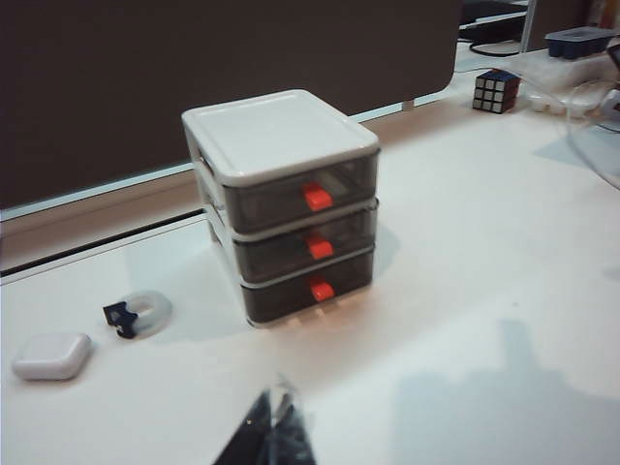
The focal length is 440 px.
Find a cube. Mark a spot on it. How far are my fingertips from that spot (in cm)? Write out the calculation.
Where the fingertips would meet: at (275, 410), depth ≈ 9.5 cm
Cube: at (494, 89), depth ≈ 80.5 cm
Ahead = object depth - fingertip depth = 80.5 - 9.5 = 71.0 cm
Right of the fingertips ≈ 33.0 cm
Down from the fingertips ≈ -30.0 cm
Straight-line distance = sqrt(ahead^2 + right^2 + down^2) = sqrt(71.0^2 + 33.0^2 + (-30.0)^2) = 83.8 cm
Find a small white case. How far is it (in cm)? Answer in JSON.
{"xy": [53, 356], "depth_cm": 36.2}
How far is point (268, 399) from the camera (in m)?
0.343
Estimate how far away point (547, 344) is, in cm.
37.3
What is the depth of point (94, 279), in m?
0.476
